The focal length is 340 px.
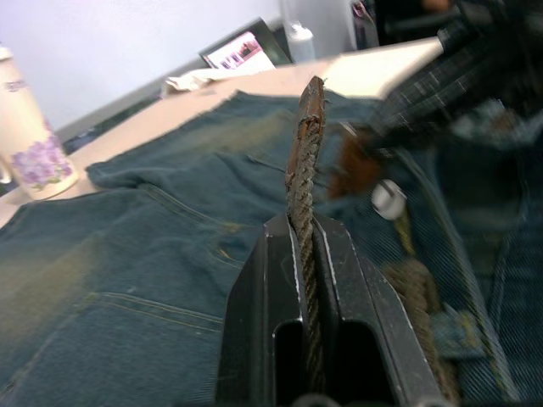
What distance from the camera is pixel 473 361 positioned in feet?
0.39

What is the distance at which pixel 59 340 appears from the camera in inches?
8.21

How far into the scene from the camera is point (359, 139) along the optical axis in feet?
0.53

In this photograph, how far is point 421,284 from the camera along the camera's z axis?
0.14 m

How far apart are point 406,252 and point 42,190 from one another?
15.42 inches

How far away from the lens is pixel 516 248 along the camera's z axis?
0.16 metres

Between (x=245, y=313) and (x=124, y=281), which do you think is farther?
(x=124, y=281)

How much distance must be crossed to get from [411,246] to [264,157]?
0.641ft

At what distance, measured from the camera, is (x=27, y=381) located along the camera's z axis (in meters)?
0.19

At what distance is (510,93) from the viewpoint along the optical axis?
0.450 feet

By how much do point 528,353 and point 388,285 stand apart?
0.353 ft

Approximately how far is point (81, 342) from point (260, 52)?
34.11 inches

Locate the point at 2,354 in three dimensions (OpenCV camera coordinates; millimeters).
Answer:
(-173, 99, 212)

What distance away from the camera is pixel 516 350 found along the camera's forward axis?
129mm

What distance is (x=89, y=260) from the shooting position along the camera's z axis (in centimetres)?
27.0

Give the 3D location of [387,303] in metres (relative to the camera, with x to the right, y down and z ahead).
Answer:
(0.022, 0.019, 0.062)

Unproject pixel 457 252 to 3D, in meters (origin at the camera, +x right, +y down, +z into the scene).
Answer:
(0.084, 0.022, 0.146)

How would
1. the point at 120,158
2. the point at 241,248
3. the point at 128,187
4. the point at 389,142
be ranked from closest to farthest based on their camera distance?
the point at 389,142
the point at 241,248
the point at 128,187
the point at 120,158

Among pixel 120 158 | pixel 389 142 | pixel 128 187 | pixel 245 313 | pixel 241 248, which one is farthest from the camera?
pixel 120 158

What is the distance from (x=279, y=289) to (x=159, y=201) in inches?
10.50

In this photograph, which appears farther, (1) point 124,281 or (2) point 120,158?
(2) point 120,158

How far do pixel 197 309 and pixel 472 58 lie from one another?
0.19m
